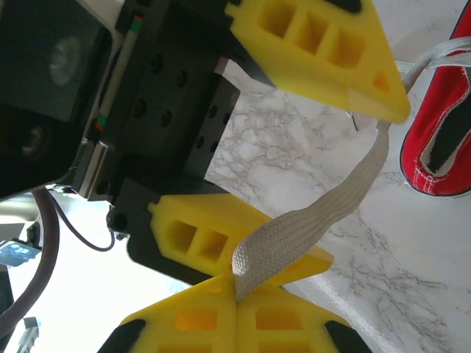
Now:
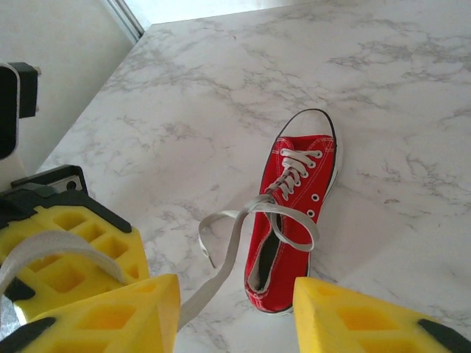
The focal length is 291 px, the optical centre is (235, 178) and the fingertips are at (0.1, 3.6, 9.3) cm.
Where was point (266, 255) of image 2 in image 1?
[449, 130]
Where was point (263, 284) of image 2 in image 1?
[437, 165]
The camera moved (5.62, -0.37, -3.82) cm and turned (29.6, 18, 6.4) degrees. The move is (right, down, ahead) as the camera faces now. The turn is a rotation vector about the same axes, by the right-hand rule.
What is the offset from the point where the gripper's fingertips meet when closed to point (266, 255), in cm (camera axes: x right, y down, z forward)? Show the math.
Same point in image 1: (449, 130)
Lens distortion: small
Corrected for the turn = (449, 130) rotated by (-29.6, -18, -6.4) degrees = (337, 265)
Shift in x = 337 - 266 = 71 px
Pixels from centre = 337 - 235 = 102 px
Depth = (focal length × move right - pixels from centre × move ahead) / shift = (291 × 5.62 - 102 × (-3.82)) / 71 = (1635.42 - (-389.64)) / 71 = 2025.06 / 71 = 28.5 cm
Right of the camera = (x - centre x) × depth / focal length = (266 - 235) × 28.5 / 291 = 3.0 cm
Down from the camera = (y - centre y) × depth / focal length = (255 - 178) × 28.5 / 291 = 7.5 cm
Offset = (right, down, depth) - fingertips = (3.0, 7.5, 28.5) - (0.1, 3.6, 9.3) = (2.9, 3.9, 19.2) cm
Would the fingertips close on that exact spot? no
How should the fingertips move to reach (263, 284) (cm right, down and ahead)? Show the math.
Same point in image 1: (437, 165)
Lens distortion: small
Corrected for the turn = (437, 165) rotated by (-29.6, -18, -6.4) degrees = (339, 299)
Shift in x = 339 - 263 = 76 px
Pixels from centre = 339 - 235 = 104 px
Depth = (focal length × move right - pixels from centre × move ahead) / shift = (291 × 5.62 - 104 × (-3.82)) / 76 = (1635.42 - (-397.28)) / 76 = 2032.7 / 76 = 26.7 cm
Right of the camera = (x - centre x) × depth / focal length = (263 - 235) × 26.7 / 291 = 2.6 cm
Down from the camera = (y - centre y) × depth / focal length = (284 - 178) × 26.7 / 291 = 9.7 cm
Offset = (right, down, depth) - fingertips = (2.6, 9.7, 26.7) - (0.1, 3.6, 9.3) = (2.5, 6.1, 17.4) cm
Would the fingertips close on that exact spot? no
